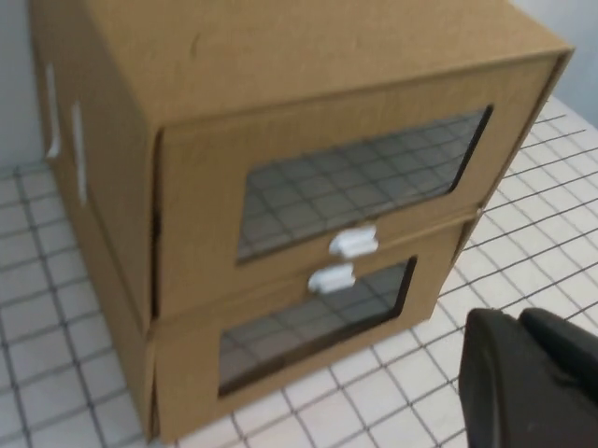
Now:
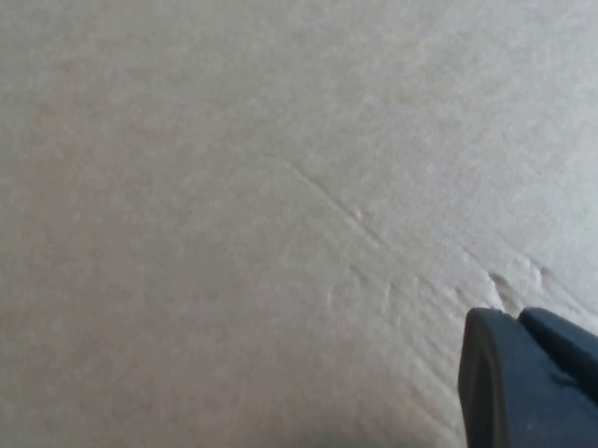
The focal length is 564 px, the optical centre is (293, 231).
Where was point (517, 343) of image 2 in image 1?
on the gripper
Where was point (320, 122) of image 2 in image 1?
out of view
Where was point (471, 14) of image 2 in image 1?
out of view
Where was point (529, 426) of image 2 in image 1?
on the gripper
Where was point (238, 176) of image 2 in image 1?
out of view
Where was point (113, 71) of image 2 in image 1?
out of view
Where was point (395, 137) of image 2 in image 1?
out of view
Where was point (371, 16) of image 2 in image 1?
out of view
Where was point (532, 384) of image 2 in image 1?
on the gripper
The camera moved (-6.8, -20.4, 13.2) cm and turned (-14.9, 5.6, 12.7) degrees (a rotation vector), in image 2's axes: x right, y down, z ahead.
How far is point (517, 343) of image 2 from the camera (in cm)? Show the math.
In image 1: it moves with the camera, so can't triangulate
Depth ≈ 9.6 cm
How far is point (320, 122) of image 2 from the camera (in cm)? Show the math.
In image 1: out of view, so can't triangulate
Depth ≈ 17.1 cm
